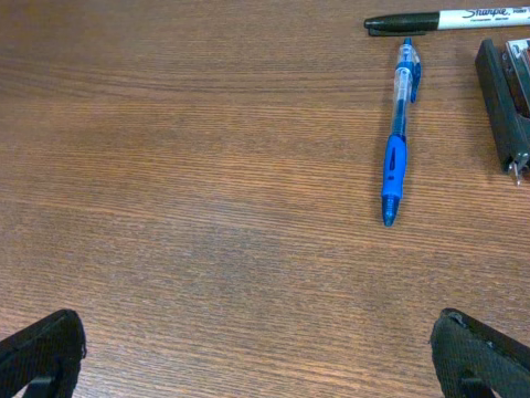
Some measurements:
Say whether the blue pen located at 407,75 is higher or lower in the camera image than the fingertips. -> higher
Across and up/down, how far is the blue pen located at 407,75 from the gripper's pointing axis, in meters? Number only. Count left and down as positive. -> -0.095, -0.043
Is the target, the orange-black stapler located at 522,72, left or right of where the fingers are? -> right
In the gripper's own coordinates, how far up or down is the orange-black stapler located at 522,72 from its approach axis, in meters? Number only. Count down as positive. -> -0.048
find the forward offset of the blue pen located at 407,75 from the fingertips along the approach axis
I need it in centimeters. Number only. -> 17.4
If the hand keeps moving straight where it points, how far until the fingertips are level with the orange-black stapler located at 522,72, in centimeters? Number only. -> 14.7
